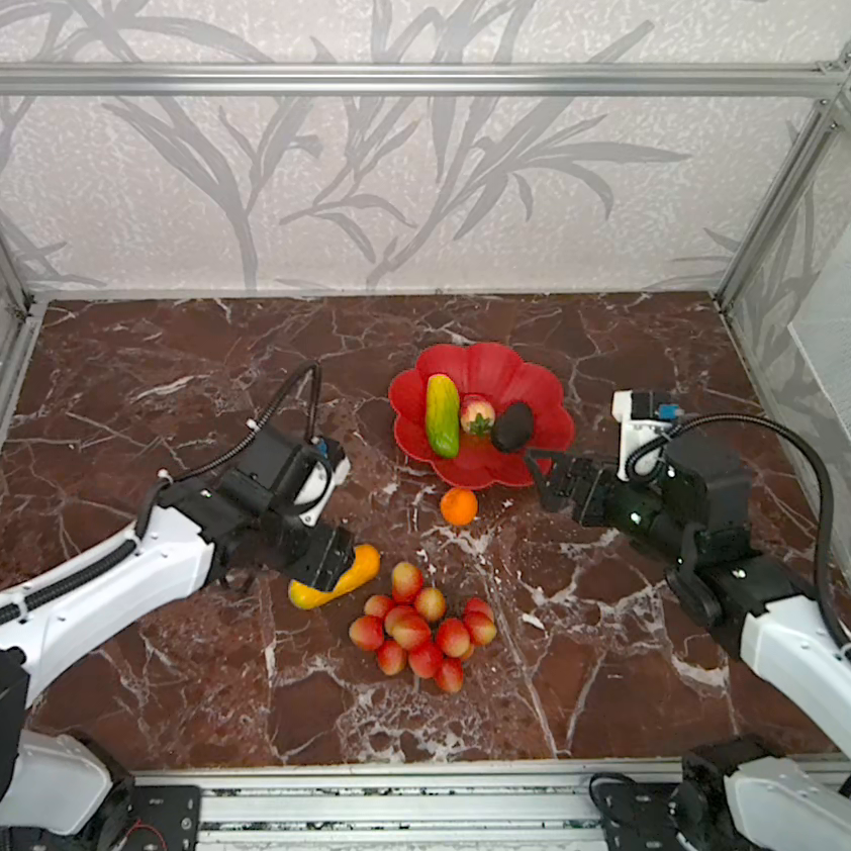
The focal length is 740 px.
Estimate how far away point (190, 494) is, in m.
0.62
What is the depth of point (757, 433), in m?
1.08
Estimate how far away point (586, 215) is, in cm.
117.5
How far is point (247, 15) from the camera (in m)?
0.92
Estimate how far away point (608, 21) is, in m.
0.93
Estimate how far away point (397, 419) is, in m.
1.02
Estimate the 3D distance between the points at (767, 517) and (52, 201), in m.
1.11
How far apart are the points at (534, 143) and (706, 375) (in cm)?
44.5
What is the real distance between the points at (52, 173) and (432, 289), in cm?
63.0
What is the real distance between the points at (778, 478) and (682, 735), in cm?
40.1
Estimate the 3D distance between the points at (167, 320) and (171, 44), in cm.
43.0
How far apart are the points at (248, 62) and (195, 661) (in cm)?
74.5
